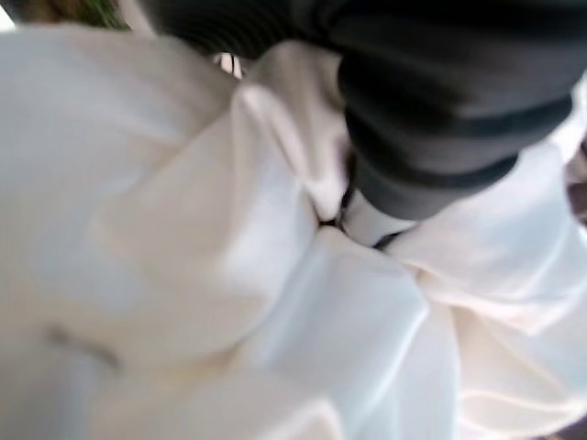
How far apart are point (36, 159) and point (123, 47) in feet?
0.162

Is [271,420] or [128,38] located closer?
[271,420]

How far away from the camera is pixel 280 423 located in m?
0.076

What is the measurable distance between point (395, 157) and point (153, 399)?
9.3 centimetres

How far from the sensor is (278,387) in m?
0.080

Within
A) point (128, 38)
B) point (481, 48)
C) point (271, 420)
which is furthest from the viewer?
point (128, 38)

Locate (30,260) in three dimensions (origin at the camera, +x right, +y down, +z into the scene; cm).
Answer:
(-8.0, 0.7, 8.5)

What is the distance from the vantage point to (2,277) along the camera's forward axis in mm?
84

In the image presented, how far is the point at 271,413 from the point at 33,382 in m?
0.069

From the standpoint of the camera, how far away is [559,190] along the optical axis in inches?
3.31

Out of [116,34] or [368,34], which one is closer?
[368,34]

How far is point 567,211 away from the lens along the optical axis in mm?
88

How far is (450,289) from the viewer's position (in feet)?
0.283

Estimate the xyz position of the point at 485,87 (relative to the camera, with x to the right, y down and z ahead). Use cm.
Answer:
(3.3, -2.6, 5.0)

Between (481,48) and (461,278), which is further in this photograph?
(461,278)

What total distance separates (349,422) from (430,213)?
60 millimetres

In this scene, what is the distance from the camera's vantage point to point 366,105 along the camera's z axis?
63mm

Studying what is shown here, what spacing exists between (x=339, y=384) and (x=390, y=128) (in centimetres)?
6.7

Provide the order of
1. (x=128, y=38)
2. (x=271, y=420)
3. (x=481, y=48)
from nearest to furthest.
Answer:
(x=481, y=48), (x=271, y=420), (x=128, y=38)

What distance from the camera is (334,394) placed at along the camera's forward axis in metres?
0.078

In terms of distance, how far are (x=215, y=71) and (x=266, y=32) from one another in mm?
29

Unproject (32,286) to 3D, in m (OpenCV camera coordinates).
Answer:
(-0.078, 0.015, 0.084)

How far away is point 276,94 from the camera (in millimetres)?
80
